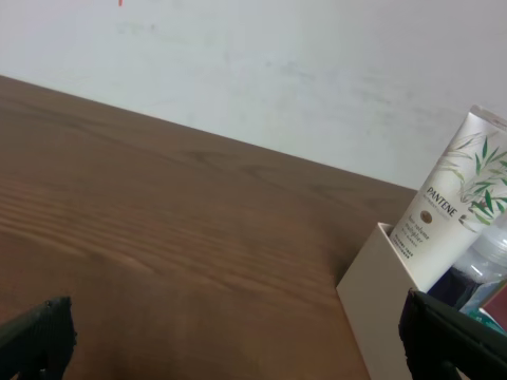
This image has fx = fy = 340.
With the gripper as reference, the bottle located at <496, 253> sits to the right.
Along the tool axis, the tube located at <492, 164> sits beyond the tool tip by 14.8 cm.
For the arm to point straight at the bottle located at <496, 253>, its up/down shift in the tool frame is 9.5 cm down.
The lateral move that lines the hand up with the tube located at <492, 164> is 18.0 cm right.
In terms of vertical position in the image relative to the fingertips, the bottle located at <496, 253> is further up.
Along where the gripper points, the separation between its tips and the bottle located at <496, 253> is 15.5 cm.
